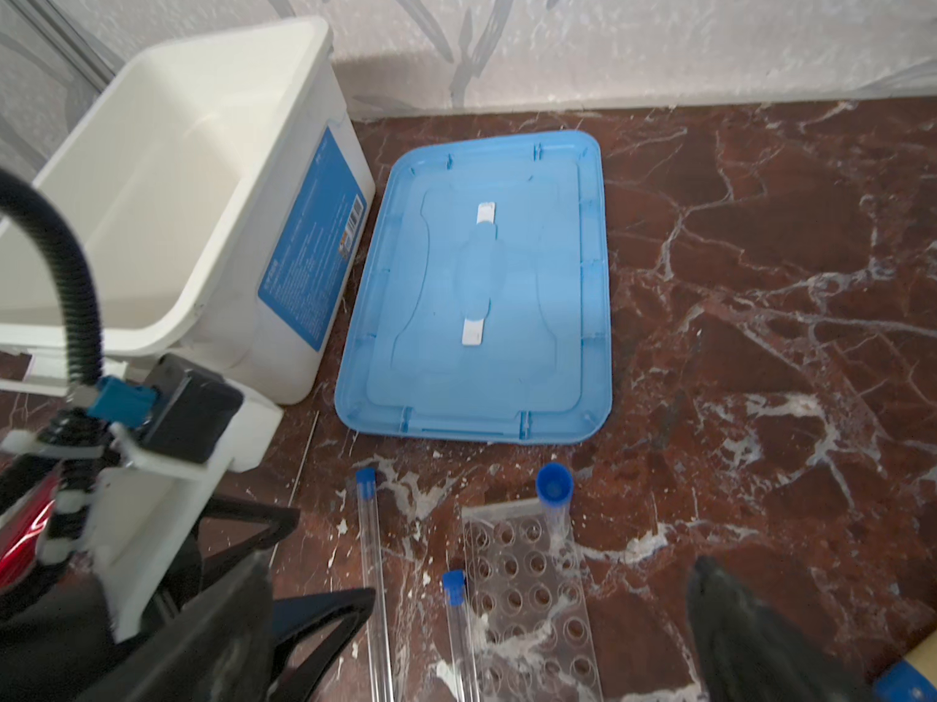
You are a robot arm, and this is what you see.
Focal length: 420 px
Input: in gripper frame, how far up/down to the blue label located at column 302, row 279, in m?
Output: Down: 0.038 m
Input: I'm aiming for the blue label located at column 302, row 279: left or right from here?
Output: Left
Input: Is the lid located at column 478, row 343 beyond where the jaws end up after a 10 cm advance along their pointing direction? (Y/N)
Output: Y
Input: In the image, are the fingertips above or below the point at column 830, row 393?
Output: Below
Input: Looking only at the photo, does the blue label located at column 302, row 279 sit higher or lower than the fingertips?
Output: Higher
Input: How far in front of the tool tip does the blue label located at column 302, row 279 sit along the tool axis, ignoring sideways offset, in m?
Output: Approx. 0.298 m
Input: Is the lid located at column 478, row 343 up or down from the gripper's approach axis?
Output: Down
